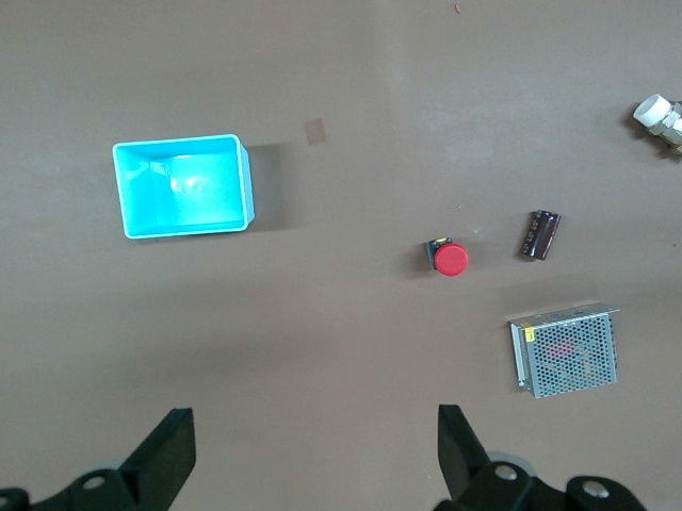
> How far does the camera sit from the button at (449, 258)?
Approx. 0.48 m
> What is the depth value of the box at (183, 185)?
Approx. 0.54 m
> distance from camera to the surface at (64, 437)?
Approx. 0.59 m
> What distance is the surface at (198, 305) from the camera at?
Approx. 0.56 m
